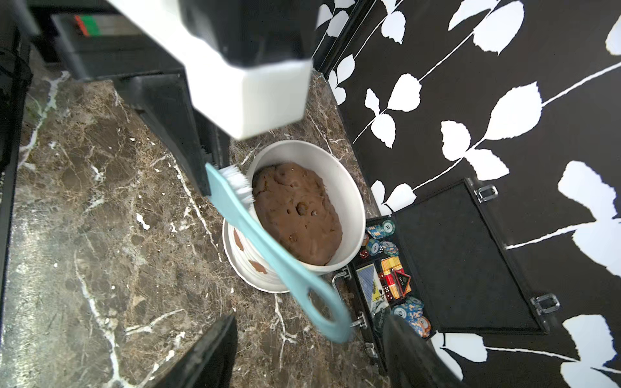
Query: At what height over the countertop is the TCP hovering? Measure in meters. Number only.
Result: 0.327
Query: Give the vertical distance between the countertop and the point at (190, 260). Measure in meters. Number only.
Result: 0.000
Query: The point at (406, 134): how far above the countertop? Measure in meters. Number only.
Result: 0.154
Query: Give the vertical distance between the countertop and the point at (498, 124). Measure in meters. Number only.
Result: 0.321
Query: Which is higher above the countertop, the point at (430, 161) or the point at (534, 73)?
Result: point at (534, 73)
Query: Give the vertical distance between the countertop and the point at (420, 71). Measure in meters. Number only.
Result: 0.252
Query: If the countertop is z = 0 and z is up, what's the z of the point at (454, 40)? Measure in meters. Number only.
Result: 0.334
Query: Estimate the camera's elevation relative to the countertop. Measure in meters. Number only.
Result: 0.421
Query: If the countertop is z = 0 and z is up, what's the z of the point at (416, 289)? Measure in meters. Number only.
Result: 0.030
